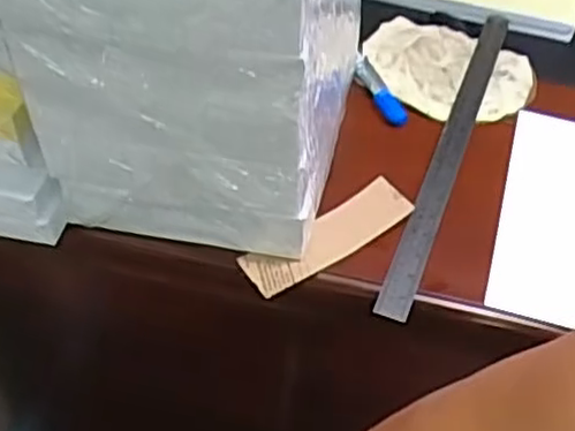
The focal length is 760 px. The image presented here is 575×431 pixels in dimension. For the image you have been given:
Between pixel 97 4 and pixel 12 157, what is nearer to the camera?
pixel 97 4

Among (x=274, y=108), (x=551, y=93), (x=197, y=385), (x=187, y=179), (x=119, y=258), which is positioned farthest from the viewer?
(x=197, y=385)

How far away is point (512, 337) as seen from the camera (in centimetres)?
65.9

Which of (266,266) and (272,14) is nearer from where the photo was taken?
(272,14)

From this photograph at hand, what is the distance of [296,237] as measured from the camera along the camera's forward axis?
648 mm

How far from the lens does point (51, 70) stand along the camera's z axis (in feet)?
1.82

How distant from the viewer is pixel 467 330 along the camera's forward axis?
0.65m

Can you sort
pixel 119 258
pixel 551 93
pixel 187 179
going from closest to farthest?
pixel 187 179, pixel 119 258, pixel 551 93

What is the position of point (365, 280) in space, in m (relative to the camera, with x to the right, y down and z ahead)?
(0.068, 0.057, 0.664)

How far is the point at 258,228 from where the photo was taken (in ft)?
2.12

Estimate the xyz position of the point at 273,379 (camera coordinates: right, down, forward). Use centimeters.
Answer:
(-2.0, 24.5, 114.6)

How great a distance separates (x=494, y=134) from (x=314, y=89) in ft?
1.00

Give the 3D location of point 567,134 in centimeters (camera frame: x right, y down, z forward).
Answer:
(30.0, -8.7, 80.3)

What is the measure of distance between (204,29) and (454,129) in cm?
36.1

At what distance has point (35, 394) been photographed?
111.2 centimetres

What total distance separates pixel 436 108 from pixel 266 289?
298 millimetres

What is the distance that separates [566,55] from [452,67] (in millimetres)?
312

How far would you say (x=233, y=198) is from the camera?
621 millimetres

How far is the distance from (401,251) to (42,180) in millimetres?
309

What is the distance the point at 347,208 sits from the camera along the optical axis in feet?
2.31

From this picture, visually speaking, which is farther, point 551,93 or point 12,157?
point 551,93

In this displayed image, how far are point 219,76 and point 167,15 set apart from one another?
0.06 m

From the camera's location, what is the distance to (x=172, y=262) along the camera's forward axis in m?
0.70
